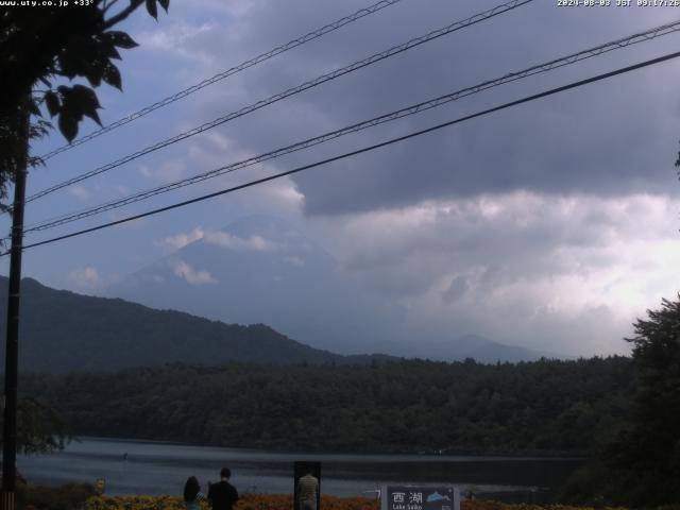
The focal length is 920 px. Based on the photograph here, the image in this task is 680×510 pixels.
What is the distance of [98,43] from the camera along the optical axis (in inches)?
182

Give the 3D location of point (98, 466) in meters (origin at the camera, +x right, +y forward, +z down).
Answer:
(-15.30, 58.25, 13.41)

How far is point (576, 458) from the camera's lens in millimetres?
73562

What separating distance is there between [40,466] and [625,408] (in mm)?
45156

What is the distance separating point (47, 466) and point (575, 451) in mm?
43398

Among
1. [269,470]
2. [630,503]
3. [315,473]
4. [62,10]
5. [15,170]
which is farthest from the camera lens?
[269,470]

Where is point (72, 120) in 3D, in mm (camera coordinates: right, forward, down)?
(-1324, 4562, -666)

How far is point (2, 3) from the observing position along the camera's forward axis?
4.67 m

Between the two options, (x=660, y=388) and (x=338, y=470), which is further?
(x=338, y=470)

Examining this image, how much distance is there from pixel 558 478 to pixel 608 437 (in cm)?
1633

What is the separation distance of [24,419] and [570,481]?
21137 millimetres

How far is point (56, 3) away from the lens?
4.52 m

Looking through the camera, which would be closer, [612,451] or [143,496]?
[143,496]

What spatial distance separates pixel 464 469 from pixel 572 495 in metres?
26.2

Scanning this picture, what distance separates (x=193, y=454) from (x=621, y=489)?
53.3 m

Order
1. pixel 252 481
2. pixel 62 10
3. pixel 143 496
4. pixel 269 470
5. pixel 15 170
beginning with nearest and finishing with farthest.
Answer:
pixel 62 10 < pixel 15 170 < pixel 143 496 < pixel 252 481 < pixel 269 470

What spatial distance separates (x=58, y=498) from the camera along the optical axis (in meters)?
23.0

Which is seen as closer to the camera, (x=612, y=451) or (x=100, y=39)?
(x=100, y=39)

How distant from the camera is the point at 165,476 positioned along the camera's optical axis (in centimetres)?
4853

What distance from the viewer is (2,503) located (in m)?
17.8

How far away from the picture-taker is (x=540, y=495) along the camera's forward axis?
37688 millimetres

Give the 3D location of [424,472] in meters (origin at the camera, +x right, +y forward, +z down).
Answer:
(5.06, 55.12, 13.01)

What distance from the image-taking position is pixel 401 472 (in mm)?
54375
